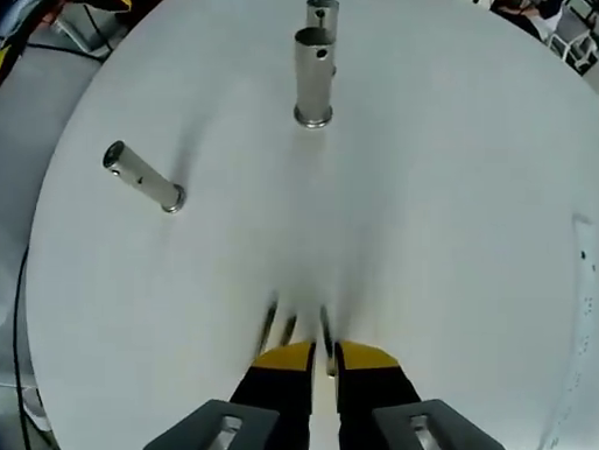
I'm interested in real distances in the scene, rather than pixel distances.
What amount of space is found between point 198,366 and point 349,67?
233 mm

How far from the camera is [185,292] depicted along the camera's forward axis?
128 mm

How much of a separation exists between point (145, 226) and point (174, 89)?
12.1cm

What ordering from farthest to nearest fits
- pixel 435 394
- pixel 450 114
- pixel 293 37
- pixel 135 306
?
1. pixel 293 37
2. pixel 450 114
3. pixel 135 306
4. pixel 435 394

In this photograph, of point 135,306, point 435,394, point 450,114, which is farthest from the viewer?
point 450,114

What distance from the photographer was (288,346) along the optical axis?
10.0 cm

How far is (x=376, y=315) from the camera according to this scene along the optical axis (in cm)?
12.0

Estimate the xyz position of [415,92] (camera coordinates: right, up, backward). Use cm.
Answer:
(8.8, 10.4, -15.7)

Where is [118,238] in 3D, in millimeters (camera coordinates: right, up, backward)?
(-126, -8, -138)

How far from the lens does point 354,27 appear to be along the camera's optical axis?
18.3 cm

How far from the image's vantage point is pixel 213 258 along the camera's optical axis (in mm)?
132

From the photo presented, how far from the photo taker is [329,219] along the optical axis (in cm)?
13.4

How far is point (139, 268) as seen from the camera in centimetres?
13.2

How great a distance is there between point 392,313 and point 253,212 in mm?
94

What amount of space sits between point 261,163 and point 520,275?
0.193 metres

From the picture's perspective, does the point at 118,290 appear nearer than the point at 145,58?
Yes

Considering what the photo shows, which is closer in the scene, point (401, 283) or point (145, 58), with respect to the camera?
point (401, 283)

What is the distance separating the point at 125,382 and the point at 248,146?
0.608 feet

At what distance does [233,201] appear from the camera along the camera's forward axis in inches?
5.50

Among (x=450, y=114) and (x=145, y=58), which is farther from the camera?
(x=145, y=58)

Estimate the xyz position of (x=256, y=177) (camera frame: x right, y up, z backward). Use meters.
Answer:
(-0.025, 0.028, -0.143)

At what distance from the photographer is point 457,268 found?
0.124 meters
